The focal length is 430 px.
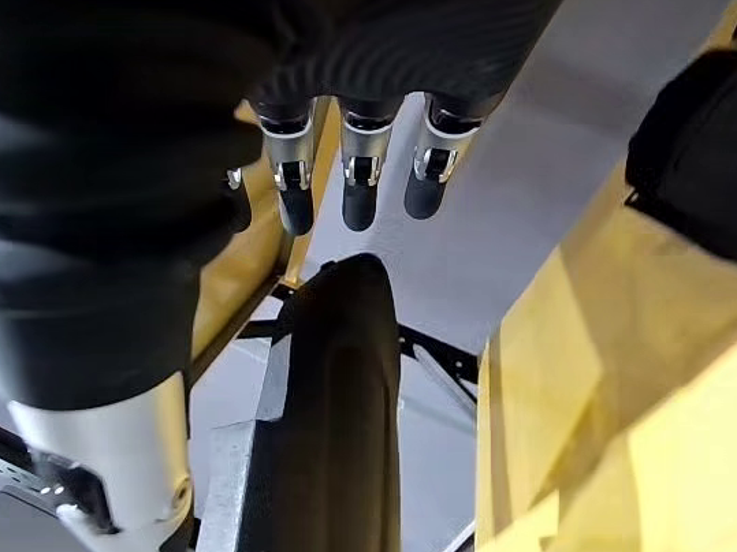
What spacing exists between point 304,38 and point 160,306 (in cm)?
4.2

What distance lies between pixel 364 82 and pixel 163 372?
63 millimetres

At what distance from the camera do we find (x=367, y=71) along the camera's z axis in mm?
81

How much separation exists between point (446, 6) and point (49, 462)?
0.303 ft

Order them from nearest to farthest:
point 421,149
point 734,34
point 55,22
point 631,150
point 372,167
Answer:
point 55,22 < point 421,149 < point 372,167 < point 734,34 < point 631,150

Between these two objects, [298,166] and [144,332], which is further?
[298,166]

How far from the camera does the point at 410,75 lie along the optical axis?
0.084m

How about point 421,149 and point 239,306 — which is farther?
point 239,306

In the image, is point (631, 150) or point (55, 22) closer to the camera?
point (55, 22)

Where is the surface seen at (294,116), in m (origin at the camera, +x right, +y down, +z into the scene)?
(-0.023, -0.049, 0.136)

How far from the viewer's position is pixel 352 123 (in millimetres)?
152

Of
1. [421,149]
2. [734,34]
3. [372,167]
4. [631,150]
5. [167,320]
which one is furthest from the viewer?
[631,150]

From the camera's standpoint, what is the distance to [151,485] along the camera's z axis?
0.229 ft

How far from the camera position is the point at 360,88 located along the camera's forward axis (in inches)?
3.39

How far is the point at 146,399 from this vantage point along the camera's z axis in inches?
2.49

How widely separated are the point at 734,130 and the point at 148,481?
1.368ft

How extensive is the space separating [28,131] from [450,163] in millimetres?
137

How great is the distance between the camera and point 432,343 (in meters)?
0.711

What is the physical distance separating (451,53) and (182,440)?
0.272 feet

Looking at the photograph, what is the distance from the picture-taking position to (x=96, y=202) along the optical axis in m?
0.050

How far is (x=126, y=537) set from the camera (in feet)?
0.234

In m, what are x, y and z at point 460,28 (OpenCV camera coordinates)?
(0.015, -0.040, 0.073)

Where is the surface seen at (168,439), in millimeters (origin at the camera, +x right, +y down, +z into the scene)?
(-33, 27, 69)
